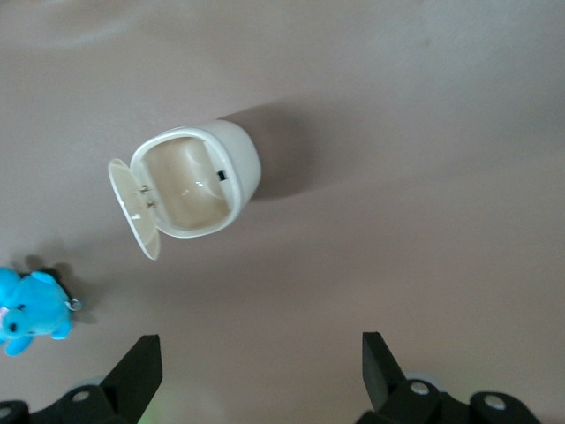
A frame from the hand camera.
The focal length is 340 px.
Of the two, the surface at x=278, y=43 and the surface at x=541, y=332, the farther is the surface at x=541, y=332.
The distance from the surface at x=444, y=151 to the surface at x=535, y=377 is 43 centimetres.
From where the picture was taken, the surface at x=78, y=131 is about 56 centimetres away.
Measured in 3D, the distance from the surface at x=510, y=70 to the surface at x=541, y=332 is 40 centimetres.
As far as I can tell, the surface at x=535, y=377 is 56 centimetres from the camera.
A straight line from the surface at x=366, y=37 to the surface at x=78, y=131 would be 47 centimetres long.
From the viewpoint of this photo, the surface at x=510, y=70 is 41 centimetres away.
